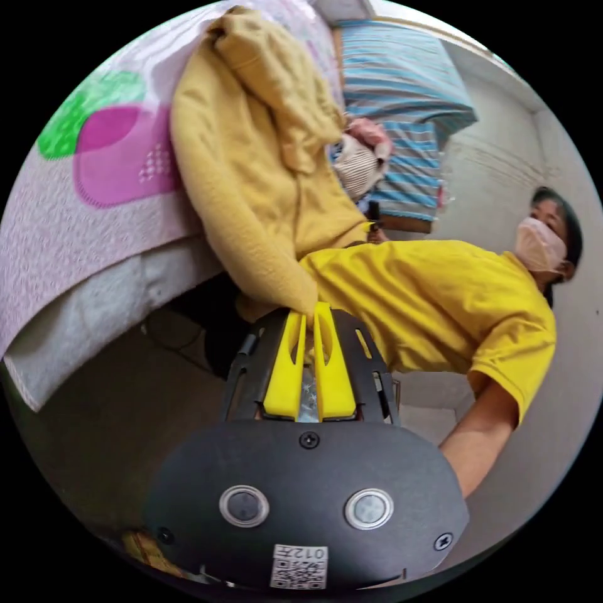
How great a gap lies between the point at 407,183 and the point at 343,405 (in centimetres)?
167.7

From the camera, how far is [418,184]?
1048 mm

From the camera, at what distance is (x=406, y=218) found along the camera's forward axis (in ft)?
4.079

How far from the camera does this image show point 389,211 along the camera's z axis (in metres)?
1.274

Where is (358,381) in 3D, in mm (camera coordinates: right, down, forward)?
(24, 33, 72)

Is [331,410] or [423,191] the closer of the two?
[331,410]

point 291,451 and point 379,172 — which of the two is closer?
point 291,451

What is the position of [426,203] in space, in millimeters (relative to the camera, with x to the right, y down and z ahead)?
(1004, -857, 1104)

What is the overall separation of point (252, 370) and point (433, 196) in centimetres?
173.6

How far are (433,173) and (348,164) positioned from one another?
2.925 feet

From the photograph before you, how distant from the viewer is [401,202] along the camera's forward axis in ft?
3.893

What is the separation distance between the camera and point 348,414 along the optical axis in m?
0.062

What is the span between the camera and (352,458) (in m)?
0.041

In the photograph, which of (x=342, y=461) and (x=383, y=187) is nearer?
(x=342, y=461)

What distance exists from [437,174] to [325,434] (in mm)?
1789

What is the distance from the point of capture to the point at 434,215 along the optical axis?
1.124 m

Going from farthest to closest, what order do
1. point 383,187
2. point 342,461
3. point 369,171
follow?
point 383,187, point 369,171, point 342,461

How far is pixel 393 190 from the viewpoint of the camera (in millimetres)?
1160

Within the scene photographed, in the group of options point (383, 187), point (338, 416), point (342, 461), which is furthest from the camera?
point (383, 187)

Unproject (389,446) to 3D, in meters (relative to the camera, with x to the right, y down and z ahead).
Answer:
(0.028, 0.046, 0.043)

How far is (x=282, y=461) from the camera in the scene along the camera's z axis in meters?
0.041

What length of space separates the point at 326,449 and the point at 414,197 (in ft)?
5.536
